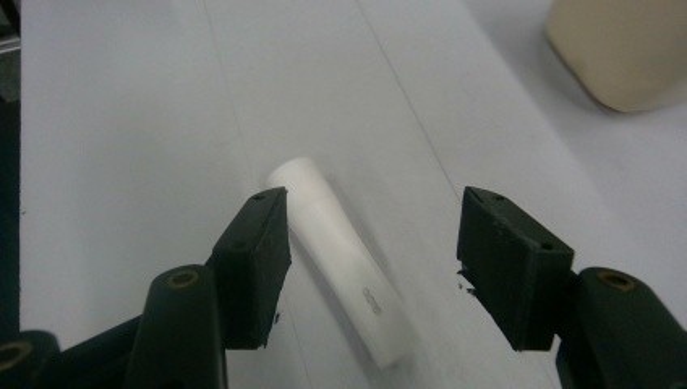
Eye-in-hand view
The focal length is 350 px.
Measured in 3D, the distance from the table @ 122,146 to pixel 290,290 is 0.11 m.
In this photo, of the beige cup @ 624,49 and the white tube @ 341,260, the more distant one is the beige cup.
The table @ 122,146 lies at roughly 0.18 m from the camera.
